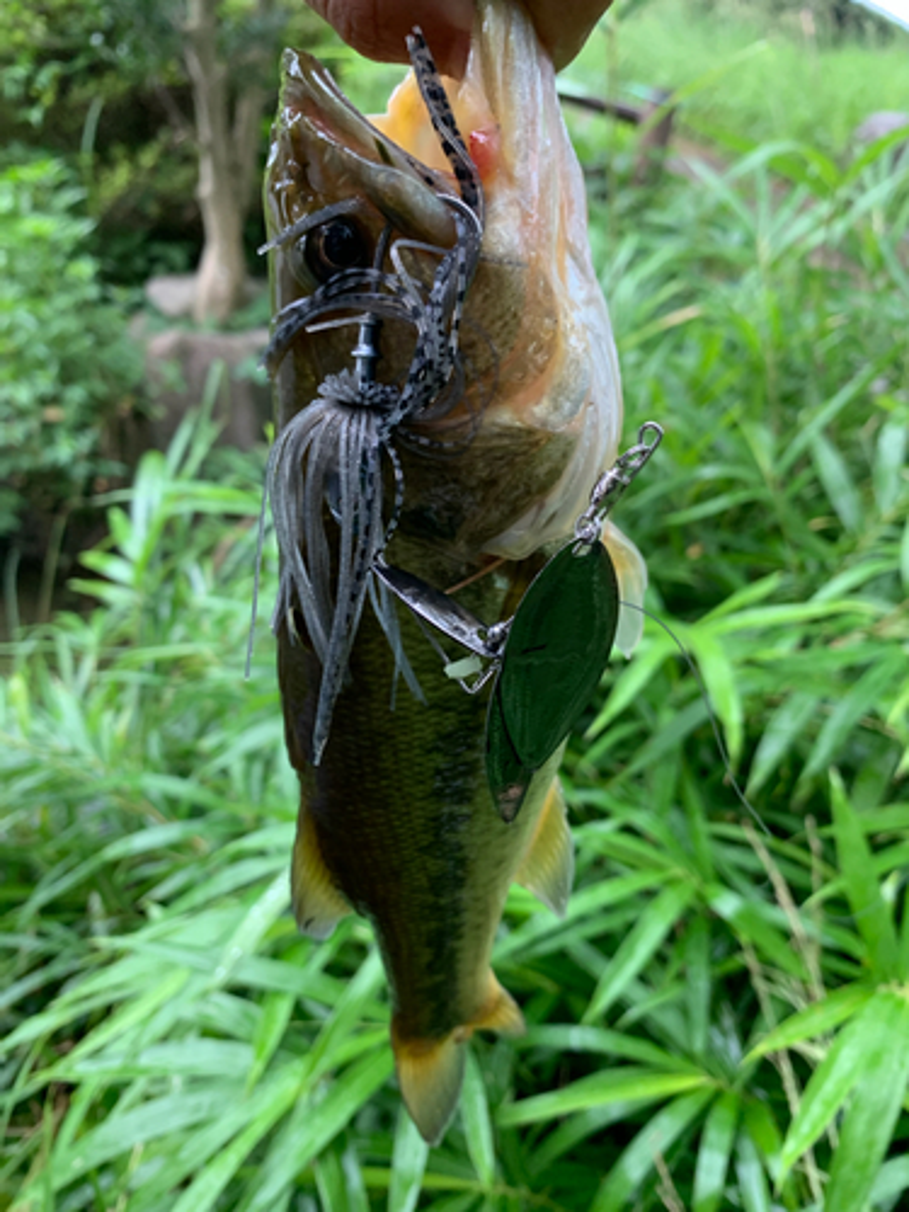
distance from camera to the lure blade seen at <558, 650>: 191 millimetres
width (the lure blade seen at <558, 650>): 19 millimetres
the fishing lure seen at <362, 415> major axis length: 139 millimetres
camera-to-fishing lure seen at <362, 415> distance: 191 millimetres
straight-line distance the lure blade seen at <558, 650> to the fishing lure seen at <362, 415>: 57 millimetres
